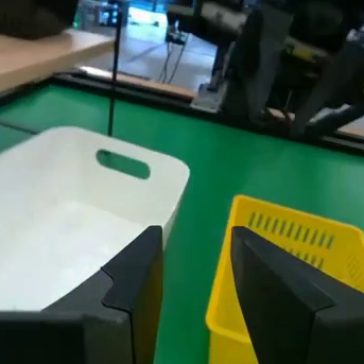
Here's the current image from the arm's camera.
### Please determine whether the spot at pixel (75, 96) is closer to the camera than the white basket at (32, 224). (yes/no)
No.

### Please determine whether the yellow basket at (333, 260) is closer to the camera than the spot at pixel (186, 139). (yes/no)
Yes.

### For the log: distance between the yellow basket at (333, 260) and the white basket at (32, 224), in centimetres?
Around 29.0 centimetres.

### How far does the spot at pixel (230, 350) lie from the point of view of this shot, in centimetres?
Around 21.1 centimetres.

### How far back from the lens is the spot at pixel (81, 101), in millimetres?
Around 632 millimetres.

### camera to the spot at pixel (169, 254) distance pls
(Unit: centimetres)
Around 33.1 centimetres.

